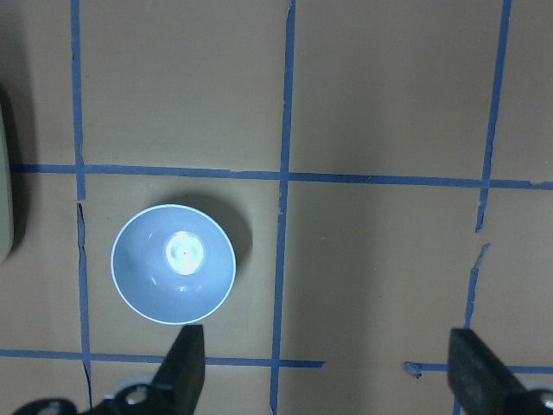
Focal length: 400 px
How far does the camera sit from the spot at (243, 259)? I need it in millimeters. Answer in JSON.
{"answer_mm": 497}
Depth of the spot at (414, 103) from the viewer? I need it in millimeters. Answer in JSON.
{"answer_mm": 462}
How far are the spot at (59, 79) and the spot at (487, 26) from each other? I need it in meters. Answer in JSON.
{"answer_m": 0.483}
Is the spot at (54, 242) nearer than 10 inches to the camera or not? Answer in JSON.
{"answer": false}
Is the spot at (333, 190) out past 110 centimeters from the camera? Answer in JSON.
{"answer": false}
